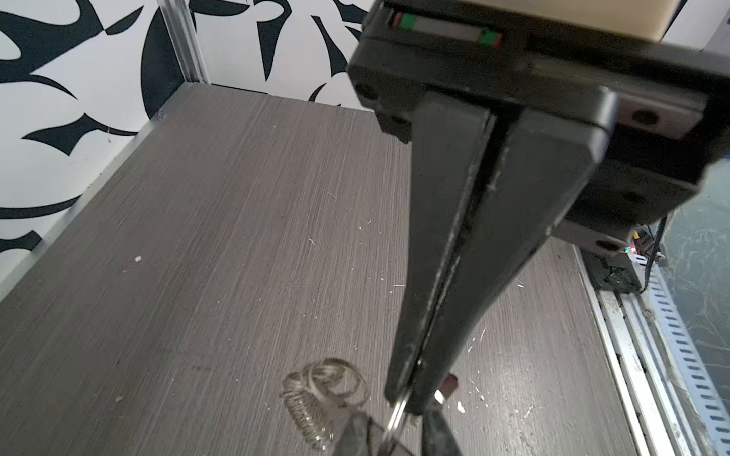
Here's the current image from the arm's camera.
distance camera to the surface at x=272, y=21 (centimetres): 67
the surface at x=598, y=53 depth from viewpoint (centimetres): 8
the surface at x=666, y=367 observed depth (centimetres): 39
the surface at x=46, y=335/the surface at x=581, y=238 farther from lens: surface at x=46, y=335
